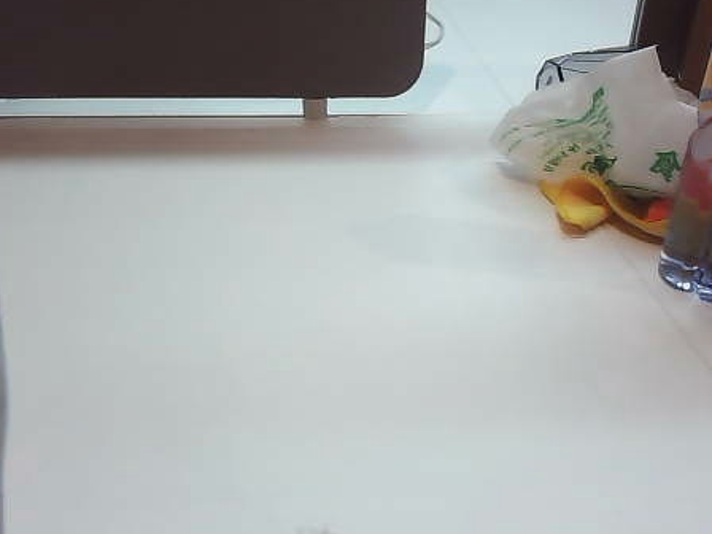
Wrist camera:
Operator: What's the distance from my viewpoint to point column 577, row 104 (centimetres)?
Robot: 49.8
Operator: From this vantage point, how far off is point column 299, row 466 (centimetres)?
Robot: 30.6
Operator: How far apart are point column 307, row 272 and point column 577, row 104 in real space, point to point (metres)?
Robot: 0.223
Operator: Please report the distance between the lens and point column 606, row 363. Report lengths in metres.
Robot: 0.364
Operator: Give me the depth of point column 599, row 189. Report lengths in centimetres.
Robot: 49.7
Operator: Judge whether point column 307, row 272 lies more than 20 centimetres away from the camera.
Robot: yes
